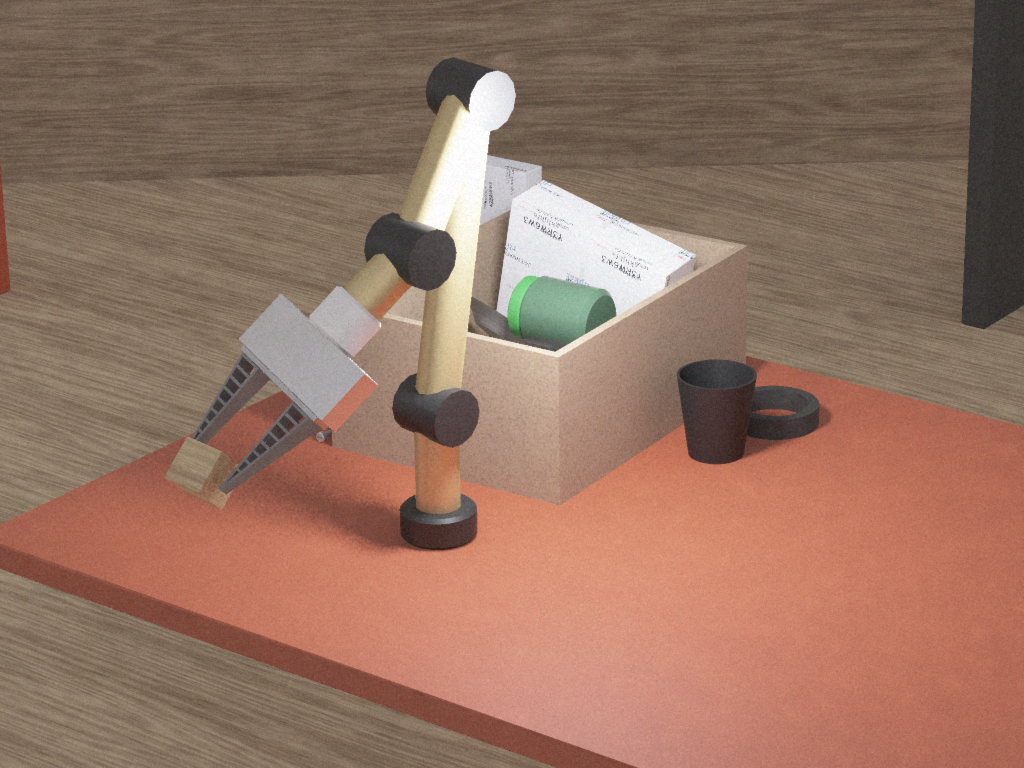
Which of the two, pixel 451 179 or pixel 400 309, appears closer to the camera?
pixel 451 179

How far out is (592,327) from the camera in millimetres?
3418

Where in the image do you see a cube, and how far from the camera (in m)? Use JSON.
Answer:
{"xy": [201, 472], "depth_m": 3.033}

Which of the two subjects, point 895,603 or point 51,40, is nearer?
point 895,603

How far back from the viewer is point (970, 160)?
5476 millimetres

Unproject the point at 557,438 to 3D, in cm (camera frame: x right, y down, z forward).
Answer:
(4.8, 5.7, 333.7)

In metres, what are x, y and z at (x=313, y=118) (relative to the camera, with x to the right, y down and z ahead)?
(-0.399, -0.534, 6.368)

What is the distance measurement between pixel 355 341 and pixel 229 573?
32.7 centimetres

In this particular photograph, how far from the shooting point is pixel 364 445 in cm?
349.2

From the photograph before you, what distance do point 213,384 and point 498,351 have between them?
210.7cm

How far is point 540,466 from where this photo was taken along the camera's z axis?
336.3cm

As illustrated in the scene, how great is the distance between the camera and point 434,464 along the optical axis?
3.246 metres

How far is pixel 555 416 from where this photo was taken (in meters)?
3.329

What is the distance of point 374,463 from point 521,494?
0.185 m

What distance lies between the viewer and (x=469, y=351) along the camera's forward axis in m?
3.365

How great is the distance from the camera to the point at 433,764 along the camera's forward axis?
4161 millimetres

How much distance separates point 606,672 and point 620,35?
3.453m
